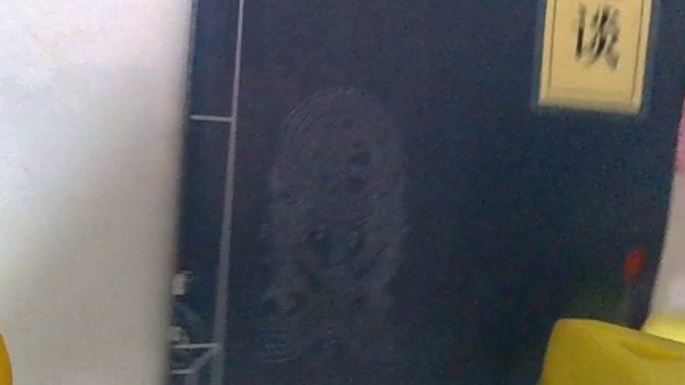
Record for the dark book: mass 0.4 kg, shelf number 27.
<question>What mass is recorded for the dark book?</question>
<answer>The recorded mass of the dark book is 0.4 kg.</answer>
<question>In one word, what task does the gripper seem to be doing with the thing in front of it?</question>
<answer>Grasping</answer>
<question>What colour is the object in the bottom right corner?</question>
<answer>Bright yellow</answer>
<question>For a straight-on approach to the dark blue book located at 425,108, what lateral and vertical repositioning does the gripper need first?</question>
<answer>Right: 3.6 cm, up: 1.0 cm</answer>
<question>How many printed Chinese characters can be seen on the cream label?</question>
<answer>There is one character visible on the label.</answer>
